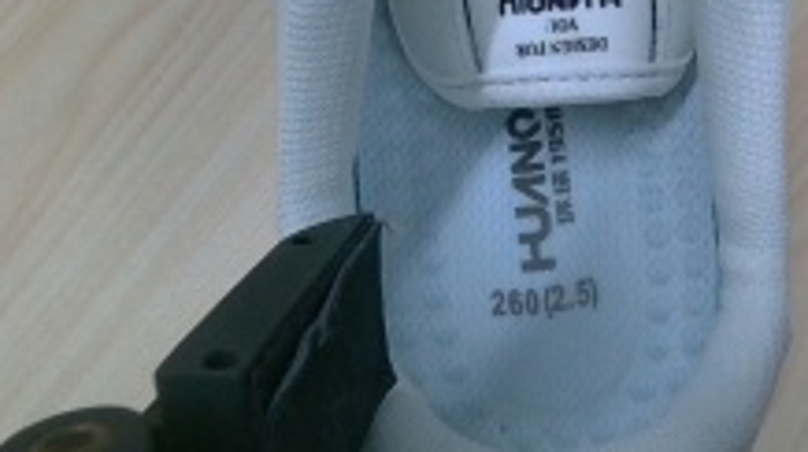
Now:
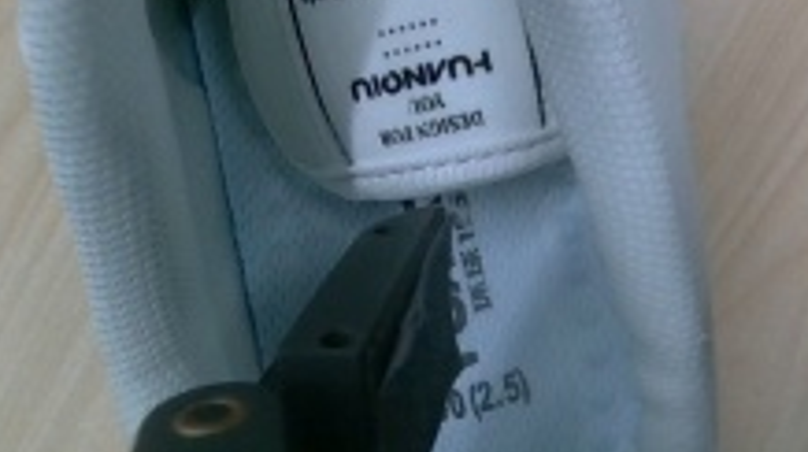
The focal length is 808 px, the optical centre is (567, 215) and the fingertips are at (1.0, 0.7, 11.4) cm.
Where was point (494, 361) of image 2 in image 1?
[570, 268]
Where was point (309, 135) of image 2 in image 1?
[449, 44]
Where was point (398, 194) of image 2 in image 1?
[518, 101]
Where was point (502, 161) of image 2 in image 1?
[614, 84]
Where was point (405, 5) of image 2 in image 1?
out of view
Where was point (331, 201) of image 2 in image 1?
[444, 111]
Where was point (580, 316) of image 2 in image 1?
[650, 239]
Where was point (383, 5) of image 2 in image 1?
out of view
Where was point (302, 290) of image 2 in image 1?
[406, 187]
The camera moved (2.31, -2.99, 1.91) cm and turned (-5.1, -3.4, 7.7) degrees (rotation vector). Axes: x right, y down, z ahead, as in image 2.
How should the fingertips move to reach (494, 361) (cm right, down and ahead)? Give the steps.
Same point in image 1: (570, 268)
Lens distortion: small
Corrected for the turn = (570, 268) rotated by (5.1, 3.4, -7.7) degrees = (620, 192)
Disparity in y = 192 - 361 = -169 px
Pixels from centre = 192 - 215 = -23 px
Depth = (focal length * move down - pixels from centre * move ahead) / disparity = (808 * (-2.99) - (-23) * 1.91) / (-169) = (-2415.92 - (-43.93)) / (-169) = -2371.99 / (-169) = 14.0 cm
Right of the camera = (x - centre x) * depth / focal length = (494 - 567) * 14.0 / 808 = -1.3 cm
Down from the camera = (y - centre y) * depth / focal length = (361 - 215) * 14.0 / 808 = 2.5 cm
Offset = (right, down, depth) - fingertips = (-1.3, 2.5, 14.0) - (1.0, 0.7, 11.4) = (-2.3, 1.8, 2.6) cm
Is that point where the fingertips would close? no
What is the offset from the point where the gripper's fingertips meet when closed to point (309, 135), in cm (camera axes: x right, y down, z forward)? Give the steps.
Same point in image 1: (449, 44)
Lens distortion: small
Corrected for the turn = (449, 44) rotated by (5.1, 3.4, -7.7) degrees = (468, -16)
Disparity in x = 468 - 309 = 159 px
Pixels from centre = 468 - 567 = -99 px
Depth = (focal length * move right - pixels from centre * move ahead) / disparity = (808 * 2.31 - (-99) * 1.91) / 159 = (1866.48 - (-189.09)) / 159 = 2055.57 / 159 = 12.9 cm
Right of the camera = (x - centre x) * depth / focal length = (309 - 567) * 12.9 / 808 = -4.1 cm
Down from the camera = (y - centre y) * depth / focal length = (135 - 215) * 12.9 / 808 = -1.3 cm
Offset = (right, down, depth) - fingertips = (-4.1, -1.3, 12.9) - (1.0, 0.7, 11.4) = (-5.1, -2.0, 1.5) cm
Is that point where the fingertips would close? no
